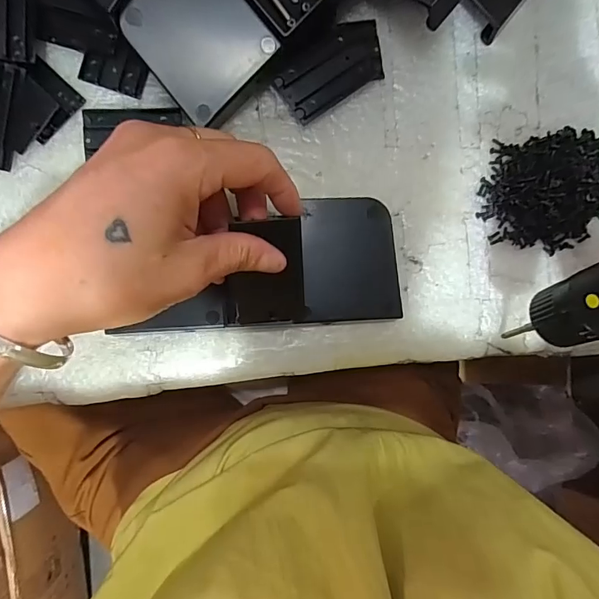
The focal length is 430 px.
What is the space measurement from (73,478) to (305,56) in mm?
427

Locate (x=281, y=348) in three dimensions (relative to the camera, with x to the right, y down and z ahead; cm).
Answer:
(-1.1, 3.0, 26.4)

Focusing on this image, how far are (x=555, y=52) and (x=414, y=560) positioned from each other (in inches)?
12.17

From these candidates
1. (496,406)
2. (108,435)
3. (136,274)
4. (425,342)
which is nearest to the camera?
(136,274)

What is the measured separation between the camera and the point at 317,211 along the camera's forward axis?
0.247 meters

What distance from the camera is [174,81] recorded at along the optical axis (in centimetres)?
23.0

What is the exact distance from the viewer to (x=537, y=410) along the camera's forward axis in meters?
0.876

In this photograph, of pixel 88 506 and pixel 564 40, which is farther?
pixel 88 506

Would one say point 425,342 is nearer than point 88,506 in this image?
Yes

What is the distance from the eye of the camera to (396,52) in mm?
269

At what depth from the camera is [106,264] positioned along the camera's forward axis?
0.490 ft

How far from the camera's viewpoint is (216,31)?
0.752 feet

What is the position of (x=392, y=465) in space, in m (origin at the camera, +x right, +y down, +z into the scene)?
(0.057, 0.102, 0.264)

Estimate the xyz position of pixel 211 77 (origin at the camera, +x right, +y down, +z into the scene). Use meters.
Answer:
(-0.048, -0.120, 0.233)

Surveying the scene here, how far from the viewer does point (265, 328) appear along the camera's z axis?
0.264 metres

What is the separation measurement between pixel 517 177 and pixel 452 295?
8.5 cm

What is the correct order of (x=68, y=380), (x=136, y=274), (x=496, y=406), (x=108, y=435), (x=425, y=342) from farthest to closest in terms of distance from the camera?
(x=496, y=406), (x=108, y=435), (x=425, y=342), (x=68, y=380), (x=136, y=274)

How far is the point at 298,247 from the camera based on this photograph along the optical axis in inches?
9.58

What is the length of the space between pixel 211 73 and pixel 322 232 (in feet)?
0.342

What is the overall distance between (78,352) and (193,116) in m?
0.150

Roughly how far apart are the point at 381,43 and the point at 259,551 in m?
0.291

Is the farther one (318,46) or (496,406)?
(496,406)

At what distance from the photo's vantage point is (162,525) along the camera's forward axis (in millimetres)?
278
